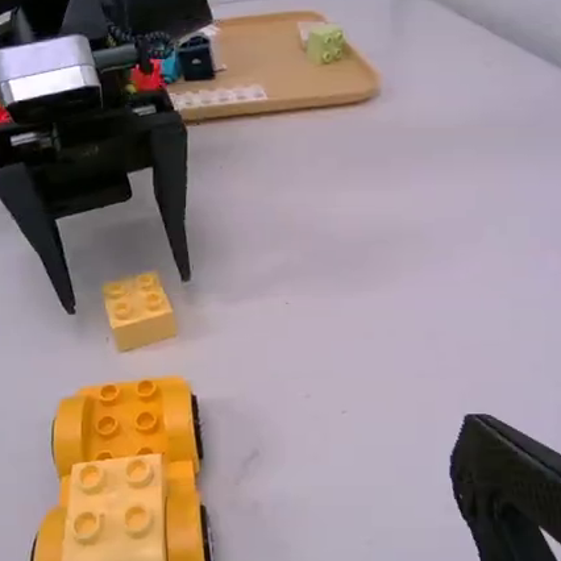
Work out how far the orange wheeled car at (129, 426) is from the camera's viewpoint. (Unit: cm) I'd estimate 21.0cm.
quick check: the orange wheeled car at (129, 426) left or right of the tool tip Left, judging by the image.
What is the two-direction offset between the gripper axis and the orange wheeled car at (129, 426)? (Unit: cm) Move the gripper 3.3cm left and 8.1cm down.
